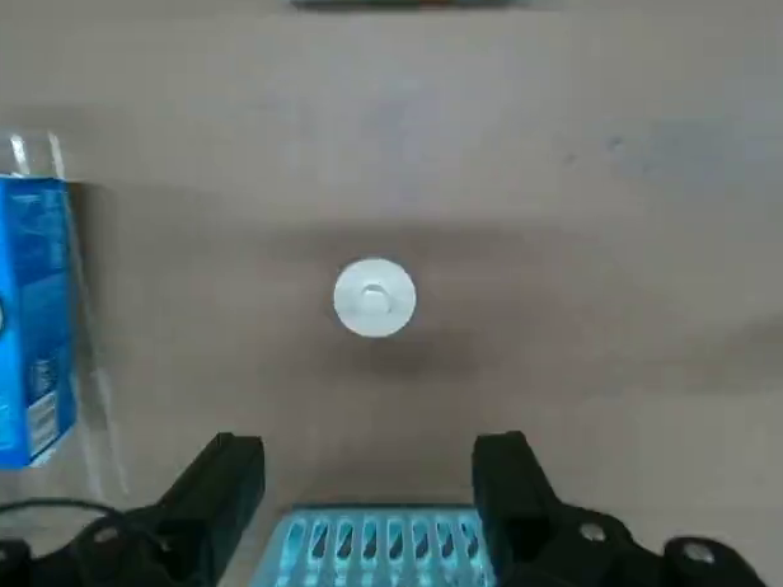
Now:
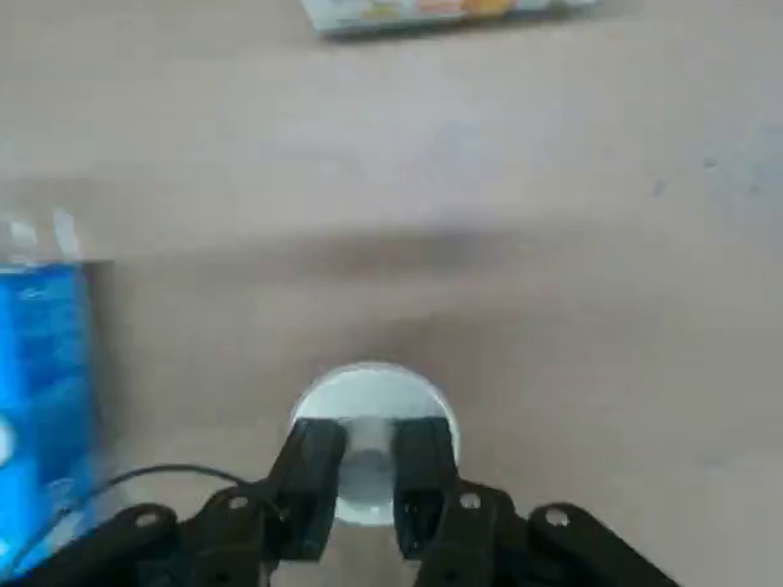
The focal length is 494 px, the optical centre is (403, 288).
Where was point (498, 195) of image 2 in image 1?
[433, 152]
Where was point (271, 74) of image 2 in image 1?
[244, 31]
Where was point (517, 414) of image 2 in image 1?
[439, 343]
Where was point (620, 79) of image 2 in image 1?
[541, 62]
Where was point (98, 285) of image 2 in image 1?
[82, 203]
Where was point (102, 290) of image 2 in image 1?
[85, 208]
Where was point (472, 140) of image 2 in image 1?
[413, 103]
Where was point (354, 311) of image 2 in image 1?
[304, 243]
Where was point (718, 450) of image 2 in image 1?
[605, 386]
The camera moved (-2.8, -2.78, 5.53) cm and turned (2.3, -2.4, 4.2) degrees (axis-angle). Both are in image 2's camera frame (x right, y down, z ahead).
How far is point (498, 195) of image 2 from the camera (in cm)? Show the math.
Match in image 1: (433, 152)
Lens distortion: small
Without the rotation = (433, 152) rotated by (-2.3, 2.4, -4.2) degrees = (444, 170)
Disparity in x = 444 - 498 = -54 px
Pixels from centre = 444 - 403 = 41 px
Depth = (focal length * move right - pixels from centre * move ahead) / disparity = (494 * (-2.8) - 41 * 5.53) / (-54) = (-1383.2 - 226.73) / (-54) = -1609.93 / (-54) = 29.8 cm
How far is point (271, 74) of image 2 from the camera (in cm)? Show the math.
Match in image 1: (244, 31)
Lens distortion: small
Without the rotation = (244, 31) rotated by (-2.3, 2.4, -4.2) degrees = (252, 70)
Disparity in x = 252 - 271 = -19 px
Pixels from centre = 252 - 403 = -151 px
Depth = (focal length * move right - pixels from centre * move ahead) / disparity = (494 * (-2.8) - (-151) * 5.53) / (-19) = (-1383.2 - (-835.03)) / (-19) = -548.17 / (-19) = 28.9 cm
